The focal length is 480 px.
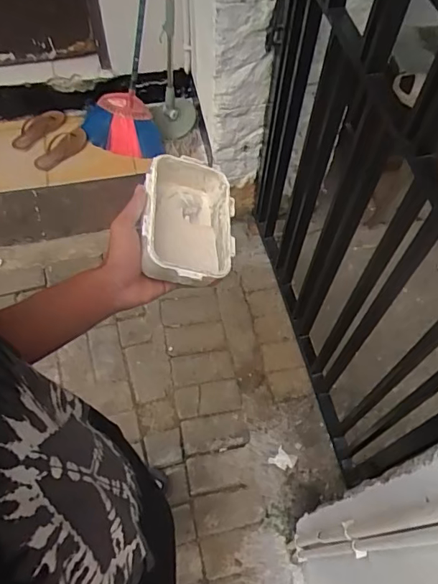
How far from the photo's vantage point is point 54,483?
0.29m

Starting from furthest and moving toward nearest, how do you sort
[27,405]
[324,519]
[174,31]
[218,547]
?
[174,31]
[218,547]
[324,519]
[27,405]

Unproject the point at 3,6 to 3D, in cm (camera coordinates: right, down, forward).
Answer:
(-71.1, -94.4, 162.3)

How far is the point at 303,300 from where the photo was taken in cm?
148.0

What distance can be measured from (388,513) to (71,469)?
0.48 metres

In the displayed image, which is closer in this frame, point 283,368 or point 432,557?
point 432,557

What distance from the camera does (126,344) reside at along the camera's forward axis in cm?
166.3

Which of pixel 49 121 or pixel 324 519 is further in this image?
pixel 49 121

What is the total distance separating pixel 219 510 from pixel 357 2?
1439 mm

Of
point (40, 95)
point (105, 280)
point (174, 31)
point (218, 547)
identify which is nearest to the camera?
point (105, 280)

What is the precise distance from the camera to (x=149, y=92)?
182.2 cm

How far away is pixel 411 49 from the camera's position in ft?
5.50

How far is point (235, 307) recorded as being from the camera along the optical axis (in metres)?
1.76

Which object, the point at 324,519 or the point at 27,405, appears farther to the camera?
the point at 324,519

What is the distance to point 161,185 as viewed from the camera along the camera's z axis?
58.5 cm

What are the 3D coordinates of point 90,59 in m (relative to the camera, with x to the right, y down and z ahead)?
(-0.453, -0.816, 1.719)

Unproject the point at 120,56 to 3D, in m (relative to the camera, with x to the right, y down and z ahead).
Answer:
(-0.338, -0.814, 1.686)

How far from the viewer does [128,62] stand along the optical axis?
1684mm

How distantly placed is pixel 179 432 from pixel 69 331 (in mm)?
1087

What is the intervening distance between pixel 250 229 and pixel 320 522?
1.21 meters

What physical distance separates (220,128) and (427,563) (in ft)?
4.26

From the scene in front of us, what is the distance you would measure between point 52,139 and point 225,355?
986 mm

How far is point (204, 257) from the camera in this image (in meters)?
0.54
